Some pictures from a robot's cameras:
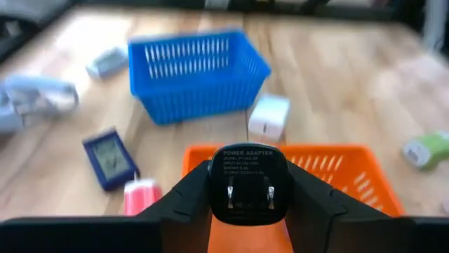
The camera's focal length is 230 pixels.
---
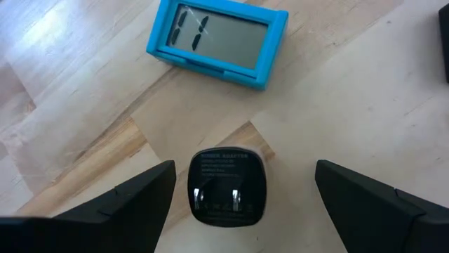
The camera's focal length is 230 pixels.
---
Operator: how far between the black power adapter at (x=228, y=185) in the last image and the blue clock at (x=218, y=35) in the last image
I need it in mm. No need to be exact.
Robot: 68
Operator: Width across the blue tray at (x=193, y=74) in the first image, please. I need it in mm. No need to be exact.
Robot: 151
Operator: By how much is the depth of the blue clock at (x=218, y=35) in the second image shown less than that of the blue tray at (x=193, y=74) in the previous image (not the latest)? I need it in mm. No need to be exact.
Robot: 234
